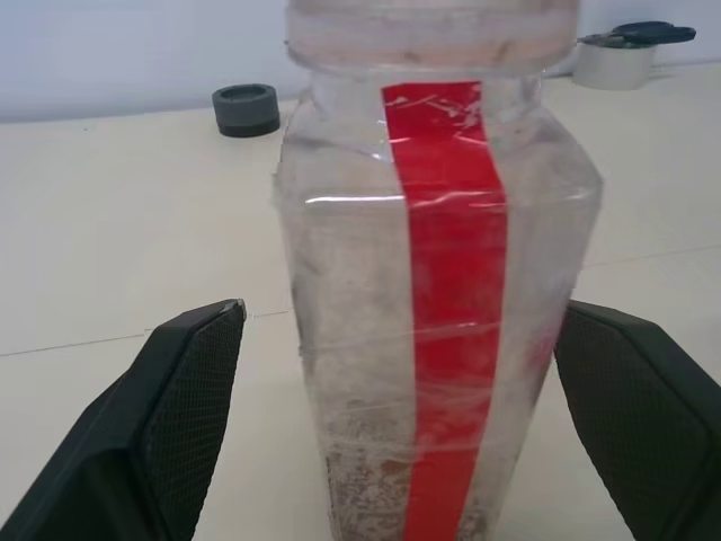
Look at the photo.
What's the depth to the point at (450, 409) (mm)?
Approximately 74 mm.

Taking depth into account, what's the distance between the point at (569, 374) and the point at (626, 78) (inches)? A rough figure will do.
~23 in

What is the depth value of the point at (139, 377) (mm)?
I'd say 65 mm.

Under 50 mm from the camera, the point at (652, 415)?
no

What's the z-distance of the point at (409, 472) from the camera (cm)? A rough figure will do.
About 9 cm.

